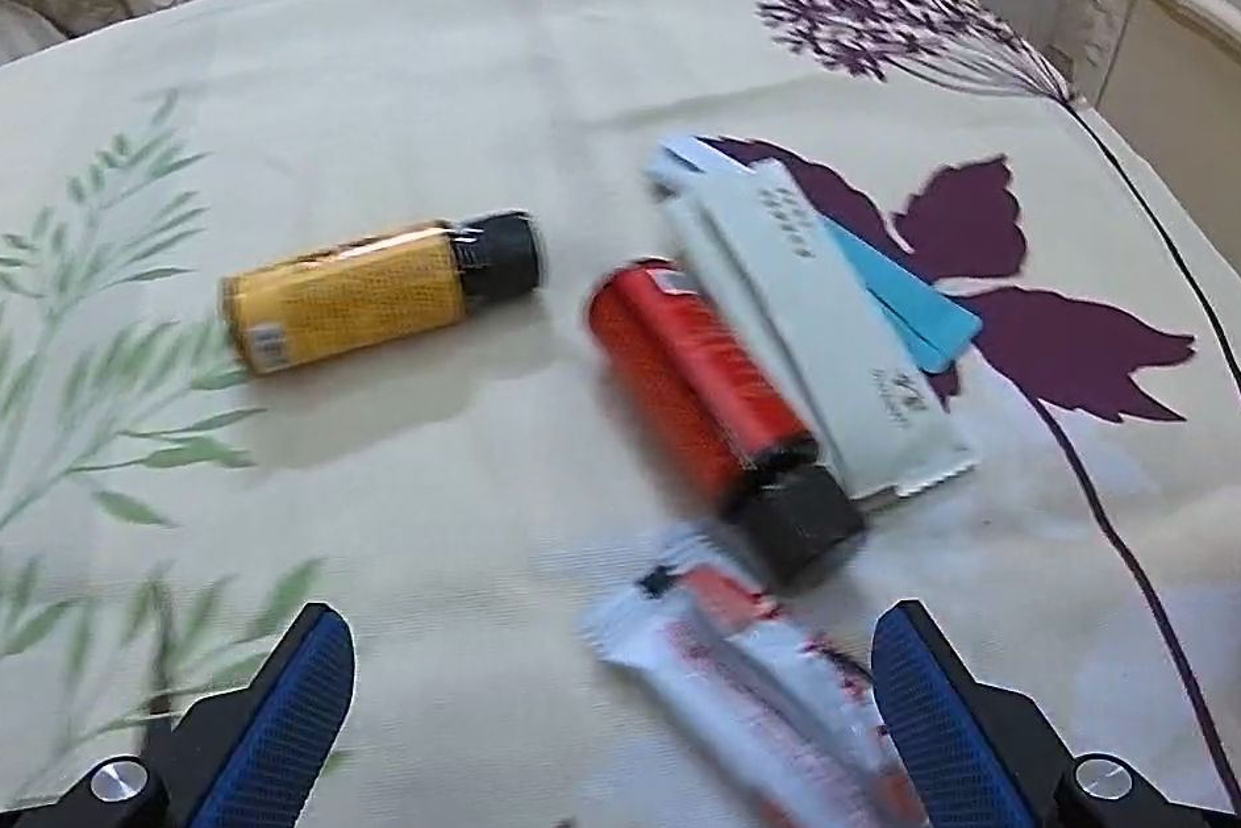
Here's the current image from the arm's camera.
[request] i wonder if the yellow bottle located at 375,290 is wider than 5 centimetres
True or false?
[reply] false
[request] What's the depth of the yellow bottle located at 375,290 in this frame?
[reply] 16.6 centimetres
